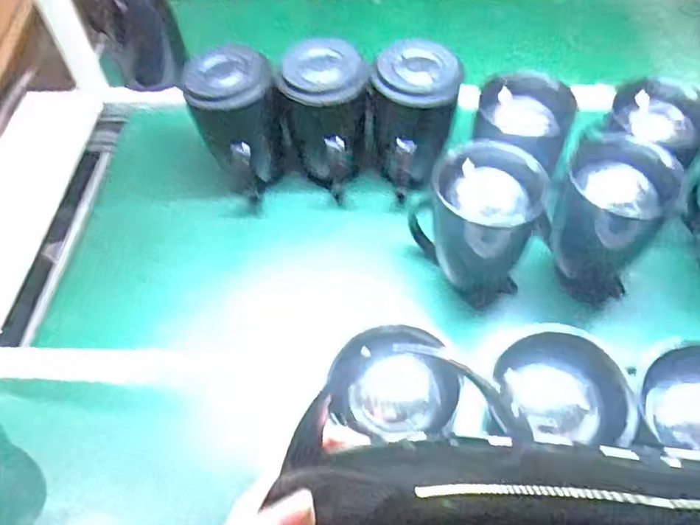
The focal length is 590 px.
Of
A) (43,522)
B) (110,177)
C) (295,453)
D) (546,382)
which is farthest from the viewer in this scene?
(110,177)

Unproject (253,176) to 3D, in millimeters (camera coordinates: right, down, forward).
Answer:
(-140, -125, 865)

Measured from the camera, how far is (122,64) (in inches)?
39.86

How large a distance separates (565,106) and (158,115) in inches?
26.79

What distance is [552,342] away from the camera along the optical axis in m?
0.537

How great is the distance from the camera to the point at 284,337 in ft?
2.629

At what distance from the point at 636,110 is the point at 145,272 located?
68.3cm

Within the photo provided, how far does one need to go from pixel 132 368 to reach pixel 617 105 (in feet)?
2.327

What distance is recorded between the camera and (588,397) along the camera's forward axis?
0.534 m

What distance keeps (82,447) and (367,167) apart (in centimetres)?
52.5

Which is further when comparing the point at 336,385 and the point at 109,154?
the point at 109,154

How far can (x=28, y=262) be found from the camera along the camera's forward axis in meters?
0.834

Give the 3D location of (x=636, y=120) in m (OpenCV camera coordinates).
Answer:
(0.365, -0.181, 0.756)

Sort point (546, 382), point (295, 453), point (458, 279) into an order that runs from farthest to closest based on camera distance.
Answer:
point (458, 279) → point (546, 382) → point (295, 453)

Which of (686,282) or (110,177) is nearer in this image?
(686,282)

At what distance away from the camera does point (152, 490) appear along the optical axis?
704mm

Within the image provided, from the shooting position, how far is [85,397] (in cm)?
71.0

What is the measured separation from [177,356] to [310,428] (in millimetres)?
522

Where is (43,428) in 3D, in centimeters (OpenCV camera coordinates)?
(-35.4, 19.1, 68.5)

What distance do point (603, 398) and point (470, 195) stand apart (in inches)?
11.04

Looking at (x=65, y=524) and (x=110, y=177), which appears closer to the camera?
(x=65, y=524)

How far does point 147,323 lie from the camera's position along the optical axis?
794mm

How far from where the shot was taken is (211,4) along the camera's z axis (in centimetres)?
102.3
